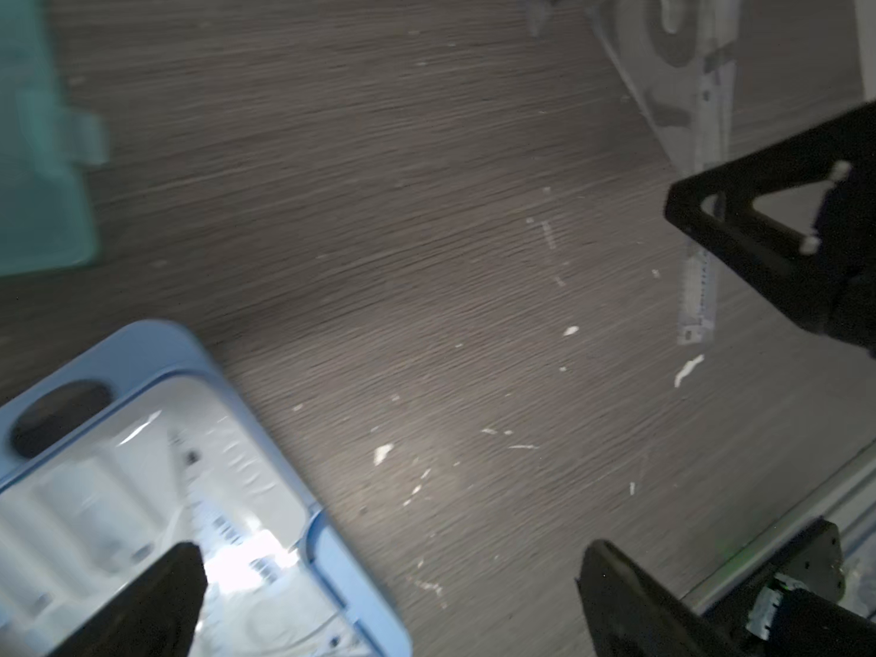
Sideways and up-down adjustment to point the claw at the case at (169, 344)? (Unit: millimetres)

82 to the left, 18 up

How far forward along the tool axis does the case at (169, 344) sit relative to the gripper's fingertips? (Unit: millimetres) Just the number.

75

